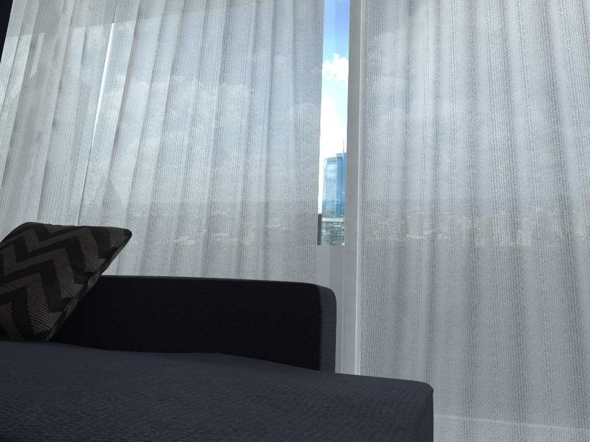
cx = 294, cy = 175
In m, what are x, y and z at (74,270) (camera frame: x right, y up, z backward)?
(-0.57, -0.25, -1.32)

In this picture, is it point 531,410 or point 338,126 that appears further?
point 338,126

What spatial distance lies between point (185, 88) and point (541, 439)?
191 cm

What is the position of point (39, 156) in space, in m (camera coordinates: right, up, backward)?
(-1.24, 0.09, -2.46)

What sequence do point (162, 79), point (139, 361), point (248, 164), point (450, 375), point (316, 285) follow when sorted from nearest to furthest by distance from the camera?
point (139, 361) → point (316, 285) → point (450, 375) → point (248, 164) → point (162, 79)

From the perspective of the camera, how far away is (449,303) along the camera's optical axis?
1732 mm

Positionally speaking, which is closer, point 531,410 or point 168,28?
point 531,410

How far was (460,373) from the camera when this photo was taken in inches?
64.1

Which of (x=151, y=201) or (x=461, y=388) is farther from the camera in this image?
(x=151, y=201)

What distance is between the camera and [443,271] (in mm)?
1751

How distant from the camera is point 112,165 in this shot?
2260 mm

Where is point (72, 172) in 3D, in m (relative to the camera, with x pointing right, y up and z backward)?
(-1.04, 0.02, -2.37)

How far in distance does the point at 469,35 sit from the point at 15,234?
168cm

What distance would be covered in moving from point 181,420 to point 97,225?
1936mm

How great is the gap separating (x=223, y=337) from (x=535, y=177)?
1198 millimetres

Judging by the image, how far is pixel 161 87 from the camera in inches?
94.6

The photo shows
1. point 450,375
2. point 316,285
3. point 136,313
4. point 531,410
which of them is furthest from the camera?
point 450,375

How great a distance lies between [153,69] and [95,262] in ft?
4.18

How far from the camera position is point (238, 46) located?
2.32 metres

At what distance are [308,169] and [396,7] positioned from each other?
2.54ft

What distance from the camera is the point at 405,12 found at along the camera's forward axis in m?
2.01

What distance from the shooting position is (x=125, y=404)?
55cm

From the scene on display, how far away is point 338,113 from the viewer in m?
2.19
